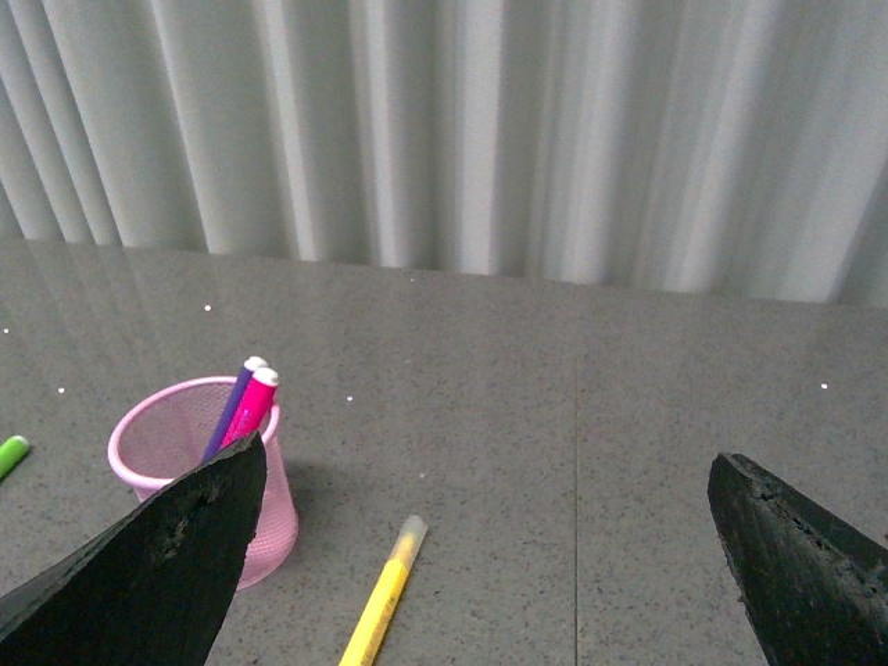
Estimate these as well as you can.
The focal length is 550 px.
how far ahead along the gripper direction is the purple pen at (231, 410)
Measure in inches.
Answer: about 7.1 inches
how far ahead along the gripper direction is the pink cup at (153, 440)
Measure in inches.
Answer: about 6.9 inches
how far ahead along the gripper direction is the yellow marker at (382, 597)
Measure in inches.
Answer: about 4.6 inches
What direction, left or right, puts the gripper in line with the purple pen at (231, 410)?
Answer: left
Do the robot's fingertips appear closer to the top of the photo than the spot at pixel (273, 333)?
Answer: no
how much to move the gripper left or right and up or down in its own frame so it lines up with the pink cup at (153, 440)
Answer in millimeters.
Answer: left by 181 millimeters / down by 145 millimeters
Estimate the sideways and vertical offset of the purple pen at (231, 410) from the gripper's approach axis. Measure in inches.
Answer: left by 5.2 inches / down by 4.9 inches
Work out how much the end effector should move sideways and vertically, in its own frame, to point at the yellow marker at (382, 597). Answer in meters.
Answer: left by 0.043 meters / down by 0.208 meters
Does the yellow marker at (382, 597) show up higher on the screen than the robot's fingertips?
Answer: no
